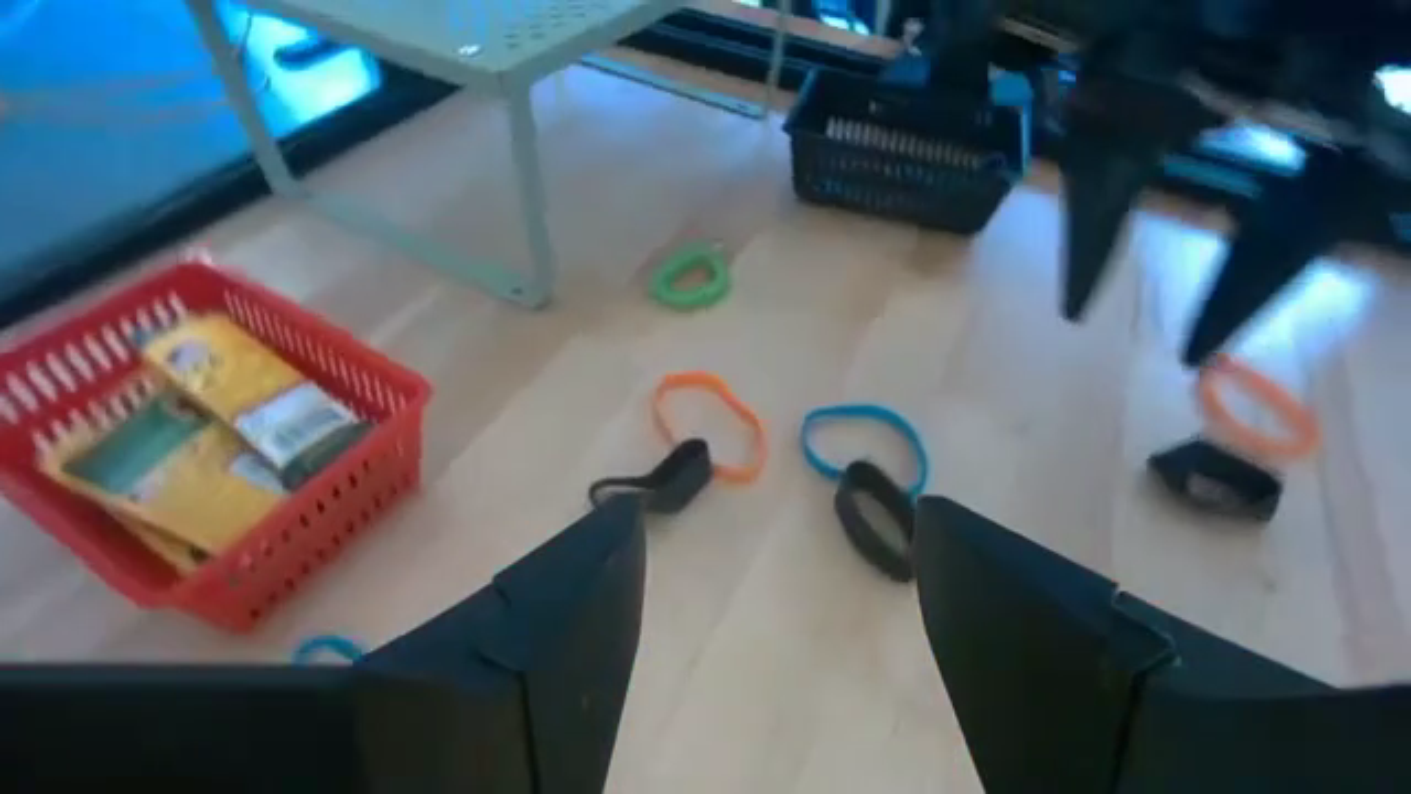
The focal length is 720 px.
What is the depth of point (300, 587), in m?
0.274
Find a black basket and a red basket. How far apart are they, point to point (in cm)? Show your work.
Black basket: pixel (894, 157), depth ≈ 44.5 cm
Red basket: pixel (67, 371), depth ≈ 28.9 cm
Offset across the image ≈ 40.3 cm
Depth offset = 44.5 − 28.9 = 15.6 cm
Straight-line distance = √(offset across the image² + depth offset²) = √(40.3² + 15.6²) = 43.2 cm
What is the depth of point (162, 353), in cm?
29.2
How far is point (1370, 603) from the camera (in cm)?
30.8
